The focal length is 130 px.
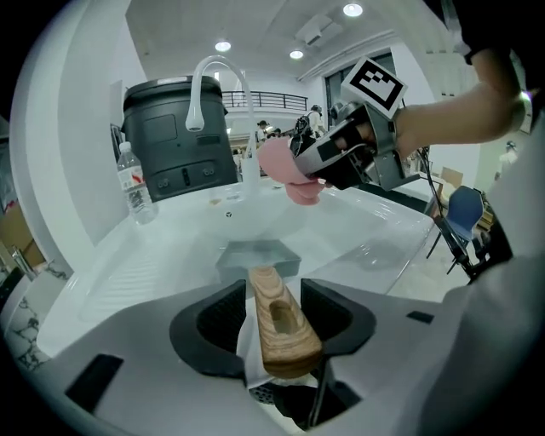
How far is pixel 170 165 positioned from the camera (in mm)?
490

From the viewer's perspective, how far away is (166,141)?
1.439 ft

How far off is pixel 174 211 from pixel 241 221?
216 millimetres

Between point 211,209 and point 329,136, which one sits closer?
point 329,136

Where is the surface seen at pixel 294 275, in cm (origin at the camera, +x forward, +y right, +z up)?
(25.5, 4.1, -12.3)

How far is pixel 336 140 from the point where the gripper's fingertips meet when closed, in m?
0.159

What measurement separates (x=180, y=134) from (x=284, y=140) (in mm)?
624

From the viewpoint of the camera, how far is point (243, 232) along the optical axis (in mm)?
404

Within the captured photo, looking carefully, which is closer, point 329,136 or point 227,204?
point 329,136

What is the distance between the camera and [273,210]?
0.418 meters

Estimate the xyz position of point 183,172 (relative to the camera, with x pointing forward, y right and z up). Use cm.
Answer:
(53.4, -44.8, 22.1)

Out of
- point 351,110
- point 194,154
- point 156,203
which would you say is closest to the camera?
point 351,110

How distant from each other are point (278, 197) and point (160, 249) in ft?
1.217

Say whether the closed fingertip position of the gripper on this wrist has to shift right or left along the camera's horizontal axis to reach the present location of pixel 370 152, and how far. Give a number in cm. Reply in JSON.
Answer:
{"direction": "right", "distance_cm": 10.1}

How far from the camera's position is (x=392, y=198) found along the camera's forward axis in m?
0.505

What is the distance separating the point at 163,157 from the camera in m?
0.457

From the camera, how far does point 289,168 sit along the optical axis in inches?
6.54

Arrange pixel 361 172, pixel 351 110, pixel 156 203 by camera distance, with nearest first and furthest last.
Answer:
pixel 351 110 → pixel 361 172 → pixel 156 203

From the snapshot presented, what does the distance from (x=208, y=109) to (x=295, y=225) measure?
0.719 m

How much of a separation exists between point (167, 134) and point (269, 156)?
0.632m

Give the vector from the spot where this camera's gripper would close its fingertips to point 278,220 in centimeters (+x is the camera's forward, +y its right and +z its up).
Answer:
(31.0, 0.3, 4.1)

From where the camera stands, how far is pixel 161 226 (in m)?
0.307

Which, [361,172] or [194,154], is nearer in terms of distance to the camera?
[361,172]

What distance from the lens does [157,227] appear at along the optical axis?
30.3 cm

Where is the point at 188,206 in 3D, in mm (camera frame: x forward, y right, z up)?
(358, -270, 34)

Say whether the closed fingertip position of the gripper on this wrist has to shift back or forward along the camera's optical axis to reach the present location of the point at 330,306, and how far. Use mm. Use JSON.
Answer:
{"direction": "back", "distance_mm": 50}

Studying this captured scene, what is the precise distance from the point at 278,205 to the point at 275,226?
7.1cm
